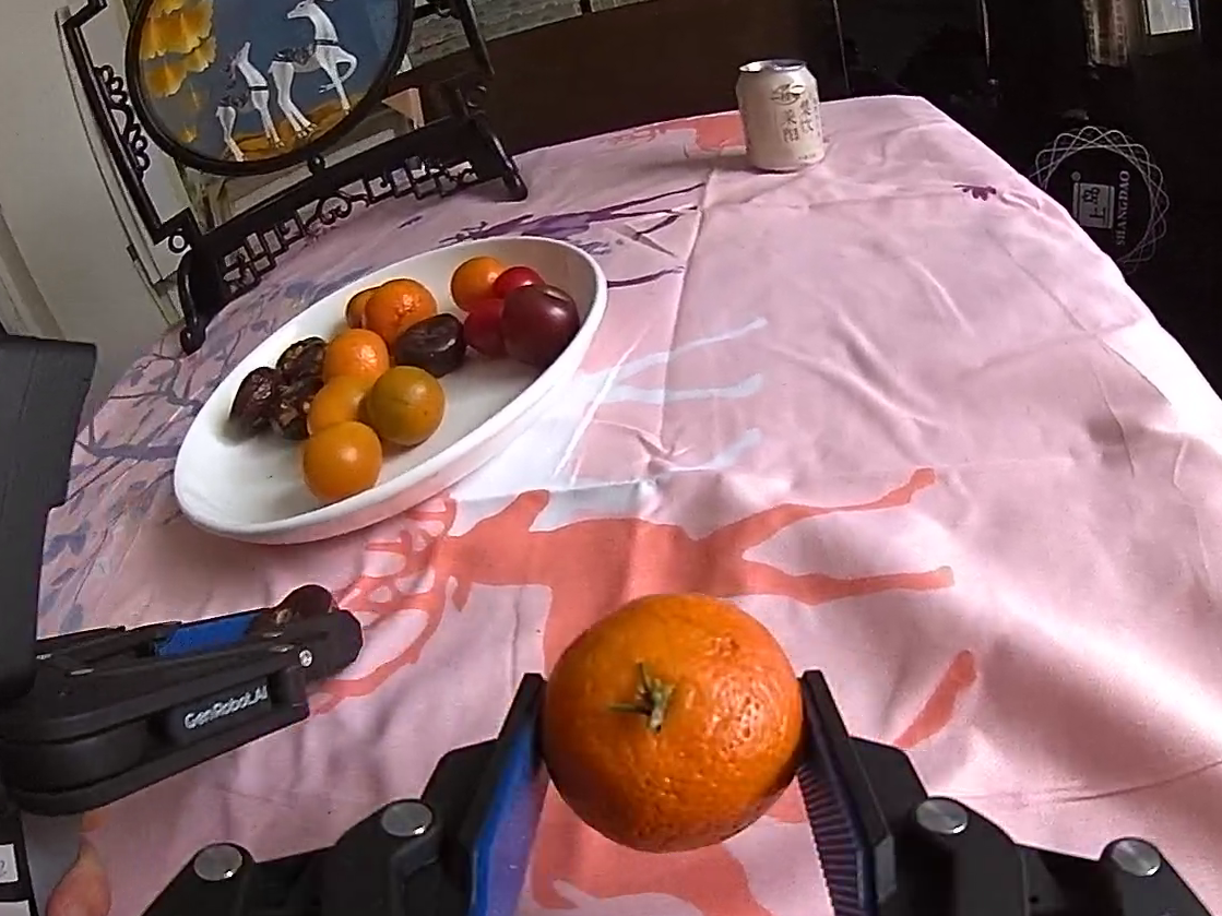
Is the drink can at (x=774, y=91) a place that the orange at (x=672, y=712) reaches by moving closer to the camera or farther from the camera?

Farther

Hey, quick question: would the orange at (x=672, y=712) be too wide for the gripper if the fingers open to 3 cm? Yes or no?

Yes

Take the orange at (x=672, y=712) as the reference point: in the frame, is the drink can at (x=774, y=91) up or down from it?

Up

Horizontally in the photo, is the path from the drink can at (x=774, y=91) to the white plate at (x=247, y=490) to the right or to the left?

Left

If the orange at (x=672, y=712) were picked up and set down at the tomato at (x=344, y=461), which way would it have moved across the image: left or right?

Left

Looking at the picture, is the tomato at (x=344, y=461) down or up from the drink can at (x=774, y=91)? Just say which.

Down

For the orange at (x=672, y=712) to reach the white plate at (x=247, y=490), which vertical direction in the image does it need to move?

Up

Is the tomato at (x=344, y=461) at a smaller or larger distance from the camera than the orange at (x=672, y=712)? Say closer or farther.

Farther

